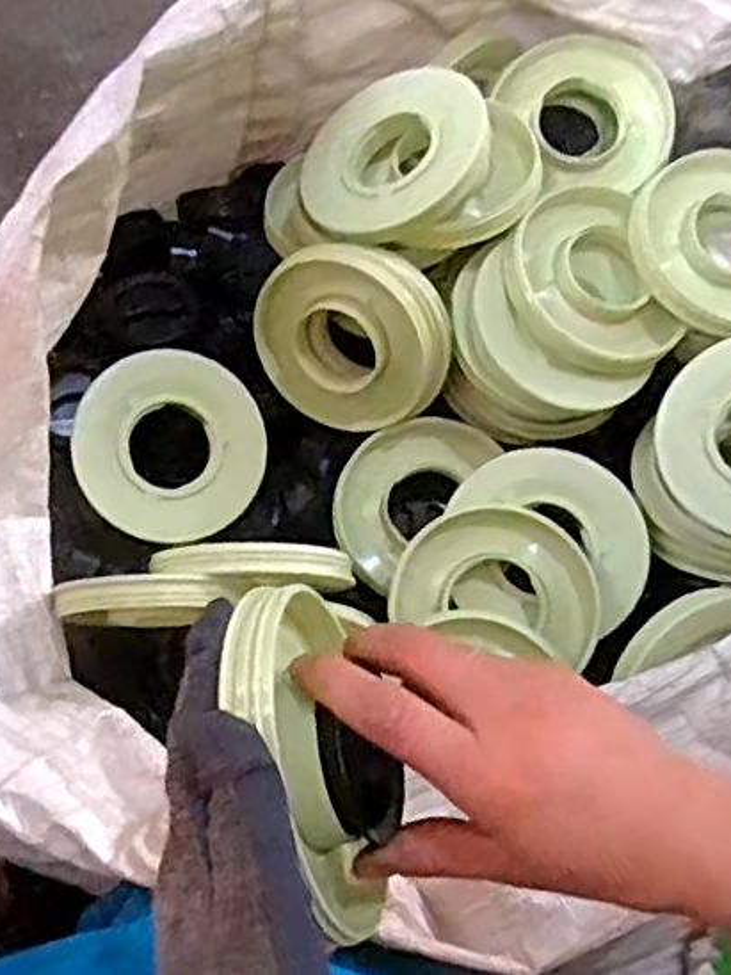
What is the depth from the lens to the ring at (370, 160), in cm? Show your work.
Edge pixels: (303, 159), (487, 159)
True size across the view ≈ 12.1 cm
Size in pixels = 487 - 303 = 184 px
Focal length ≈ 990 px
Distance from the camera = focal length * true size / size in pixels = 990 * 12.1 / 184 = 65.1 cm
